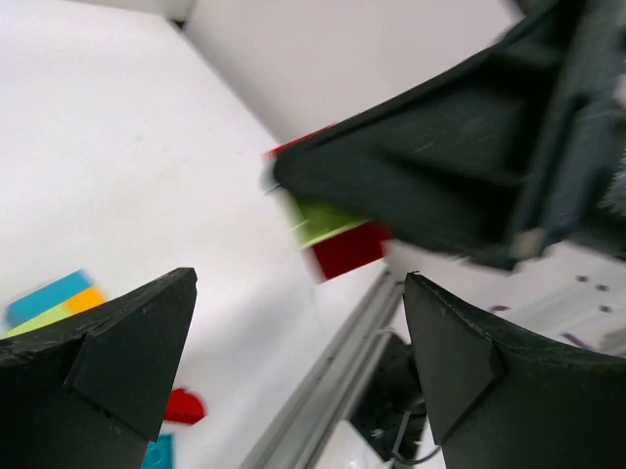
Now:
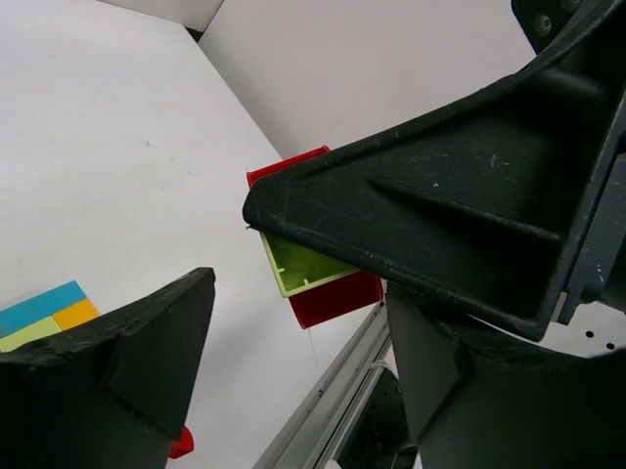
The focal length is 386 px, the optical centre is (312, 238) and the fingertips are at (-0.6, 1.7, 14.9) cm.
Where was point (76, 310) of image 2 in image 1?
[83, 297]
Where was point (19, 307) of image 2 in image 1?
[29, 297]
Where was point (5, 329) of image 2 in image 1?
[18, 318]
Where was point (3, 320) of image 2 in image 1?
[15, 311]
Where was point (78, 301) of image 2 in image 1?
[84, 289]
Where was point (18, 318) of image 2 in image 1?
[30, 307]
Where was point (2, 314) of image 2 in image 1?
[13, 305]
